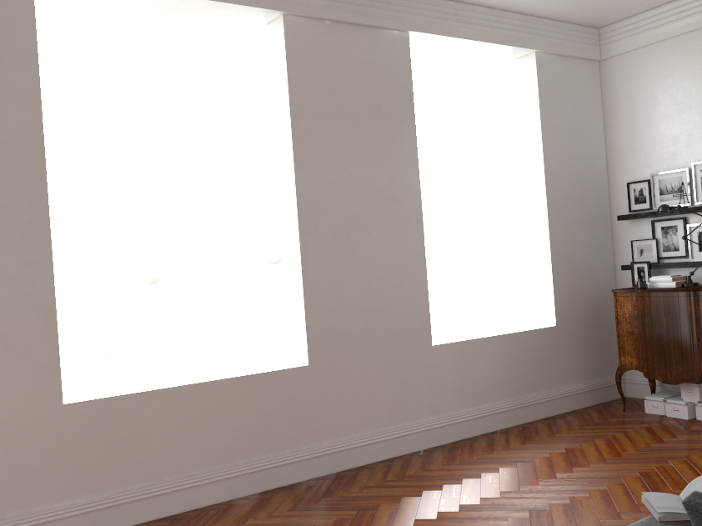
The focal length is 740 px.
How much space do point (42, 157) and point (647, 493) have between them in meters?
3.99

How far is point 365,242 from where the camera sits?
20.2 ft

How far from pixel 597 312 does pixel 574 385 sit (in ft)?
2.77

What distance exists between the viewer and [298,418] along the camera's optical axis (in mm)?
5728

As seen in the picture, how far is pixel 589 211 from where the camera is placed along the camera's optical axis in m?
7.82

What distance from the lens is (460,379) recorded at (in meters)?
6.69

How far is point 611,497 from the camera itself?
4.83 m

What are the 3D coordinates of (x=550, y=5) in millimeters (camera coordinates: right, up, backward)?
(1925, 2483, -7123)

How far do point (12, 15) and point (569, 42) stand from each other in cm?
538

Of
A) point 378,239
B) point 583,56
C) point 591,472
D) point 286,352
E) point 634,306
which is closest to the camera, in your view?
point 591,472

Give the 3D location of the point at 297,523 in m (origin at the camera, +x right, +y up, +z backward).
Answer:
(-0.35, -1.68, -4.76)

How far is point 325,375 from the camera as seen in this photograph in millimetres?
5890

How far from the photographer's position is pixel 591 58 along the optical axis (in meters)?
7.91

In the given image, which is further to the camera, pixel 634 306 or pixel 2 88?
pixel 634 306

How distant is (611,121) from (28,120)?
5.87 m

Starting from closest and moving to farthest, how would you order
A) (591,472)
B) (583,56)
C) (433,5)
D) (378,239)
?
(591,472) → (378,239) → (433,5) → (583,56)

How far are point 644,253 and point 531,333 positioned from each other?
154 cm

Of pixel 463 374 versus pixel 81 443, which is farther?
pixel 463 374

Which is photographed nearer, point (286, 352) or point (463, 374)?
point (463, 374)

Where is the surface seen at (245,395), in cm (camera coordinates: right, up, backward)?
(-78, -98, -549)

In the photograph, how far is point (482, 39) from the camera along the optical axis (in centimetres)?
698

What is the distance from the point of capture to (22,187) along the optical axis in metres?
4.68

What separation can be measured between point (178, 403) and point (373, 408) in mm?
1694
